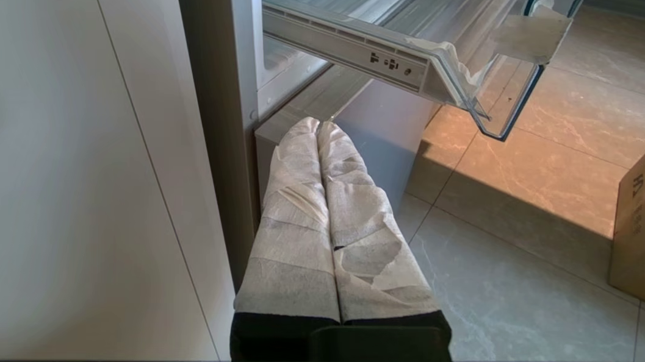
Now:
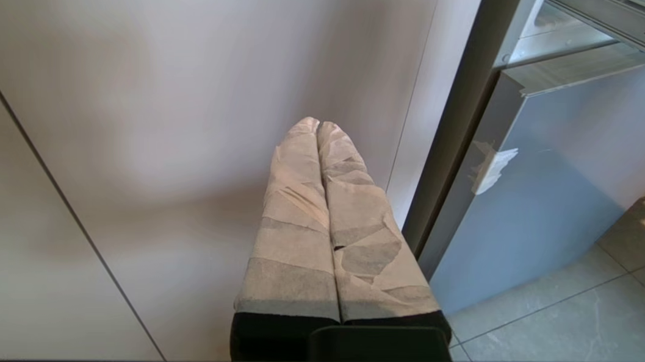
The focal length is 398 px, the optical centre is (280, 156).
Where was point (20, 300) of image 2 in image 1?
out of view
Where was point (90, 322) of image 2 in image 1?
out of view
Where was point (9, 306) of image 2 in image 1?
out of view
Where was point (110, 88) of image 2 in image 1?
out of view
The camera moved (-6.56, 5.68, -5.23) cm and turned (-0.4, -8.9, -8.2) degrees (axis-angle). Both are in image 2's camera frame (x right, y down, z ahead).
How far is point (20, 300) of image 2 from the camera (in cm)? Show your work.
Same point in image 1: out of view, so can't triangulate
Estimated depth: about 49.3 cm
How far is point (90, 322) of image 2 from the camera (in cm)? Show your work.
Same point in image 1: out of view, so can't triangulate
Estimated depth: about 59.1 cm
